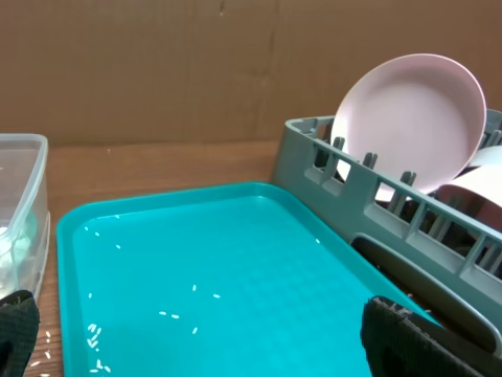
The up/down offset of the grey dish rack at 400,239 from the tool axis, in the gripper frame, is 12 centimeters down.
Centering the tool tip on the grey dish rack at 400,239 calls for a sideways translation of 20 centimeters right.
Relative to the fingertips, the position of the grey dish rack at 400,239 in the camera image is higher.
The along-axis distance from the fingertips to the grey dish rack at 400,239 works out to 21 centimeters.
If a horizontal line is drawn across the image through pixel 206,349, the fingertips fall above it.
